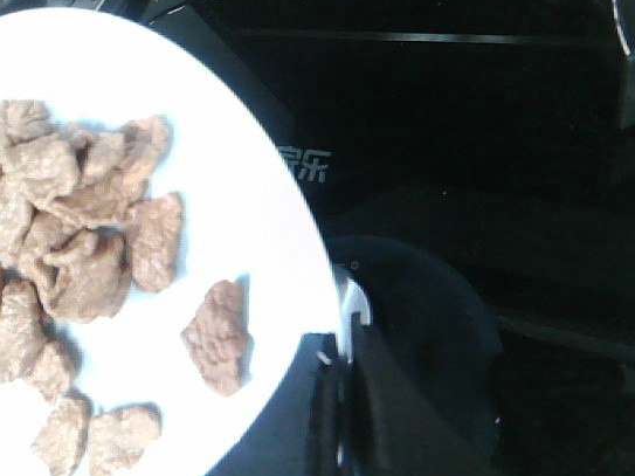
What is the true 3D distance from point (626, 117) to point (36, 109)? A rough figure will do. about 19 centimetres
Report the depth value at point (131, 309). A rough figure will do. about 14 centimetres
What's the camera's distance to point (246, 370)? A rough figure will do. about 13 centimetres
